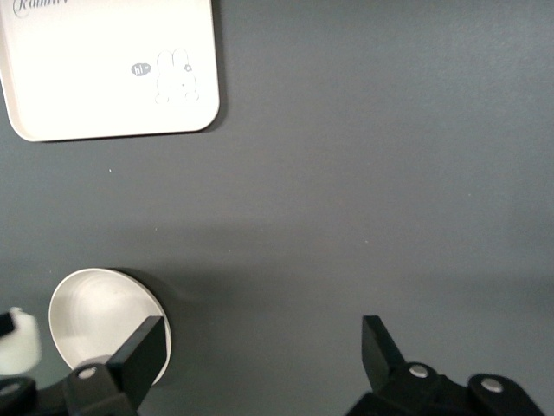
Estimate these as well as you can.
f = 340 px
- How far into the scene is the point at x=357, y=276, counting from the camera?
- 417 mm
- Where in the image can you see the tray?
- x=104, y=69
